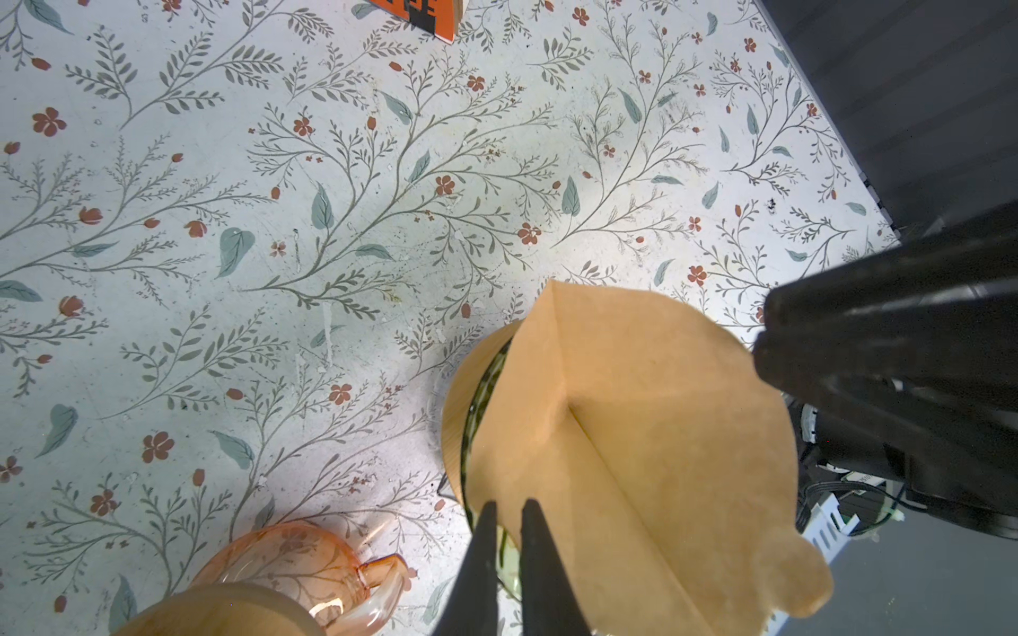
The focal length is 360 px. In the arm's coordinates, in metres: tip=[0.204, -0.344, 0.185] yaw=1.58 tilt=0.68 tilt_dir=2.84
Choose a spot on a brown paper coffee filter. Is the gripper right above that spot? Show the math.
Brown paper coffee filter: at (701, 555)
Spot straight below the gripper: (492, 504)
Gap right in the picture ≈ 0.065 m
Gap up in the picture ≈ -0.016 m
Picture right, in the arm's axes = (cos(yaw), sin(yaw)) = (cos(1.58), sin(1.58)) = (-0.009, 1.000)
Picture up, in the arm's axes = (-sin(yaw), cos(yaw)) = (-1.000, -0.009)
Move = gap right · picture right + gap up · picture up = 0.065 · (-0.009, 1.000) + (-0.016) · (-1.000, -0.009) = (0.015, 0.065) m
New position = tip + move = (0.204, -0.344) + (0.015, 0.065) = (0.219, -0.279) m
Length of the move = √(0.015² + 0.065²) = 0.067 m
Lined up (within 0.02 m)? 0.067 ≥ 0.02, so no
